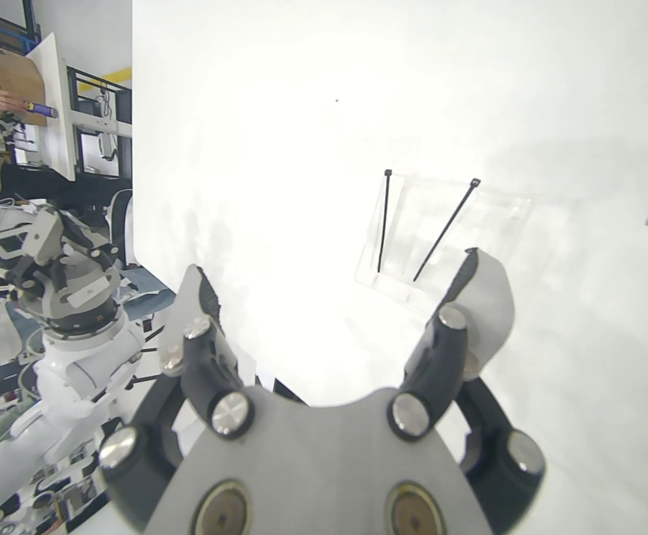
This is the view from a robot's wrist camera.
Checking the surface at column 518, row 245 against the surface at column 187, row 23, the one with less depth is the surface at column 518, row 245.
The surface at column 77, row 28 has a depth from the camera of 235.3 cm.
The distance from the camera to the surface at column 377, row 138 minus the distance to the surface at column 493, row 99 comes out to 5.1 cm.
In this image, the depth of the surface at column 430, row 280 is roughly 20.4 cm.
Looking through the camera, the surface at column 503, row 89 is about 15.3 cm away.
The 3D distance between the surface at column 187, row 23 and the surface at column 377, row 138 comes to 39.7 cm.
